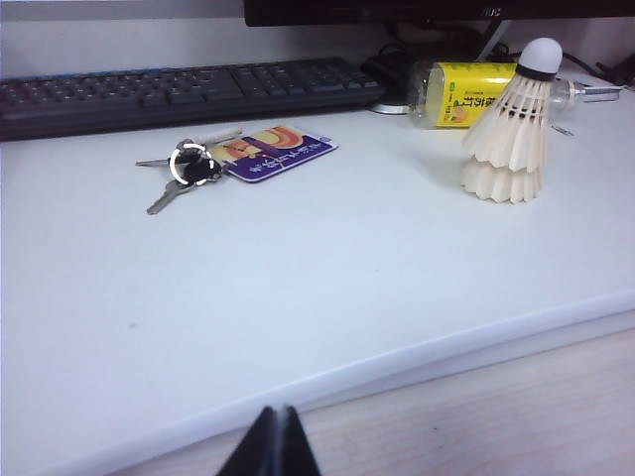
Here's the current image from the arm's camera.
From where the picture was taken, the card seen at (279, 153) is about 15.6 inches away.
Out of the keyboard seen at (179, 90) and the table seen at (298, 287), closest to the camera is the table.
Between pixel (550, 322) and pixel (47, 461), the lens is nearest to pixel (47, 461).
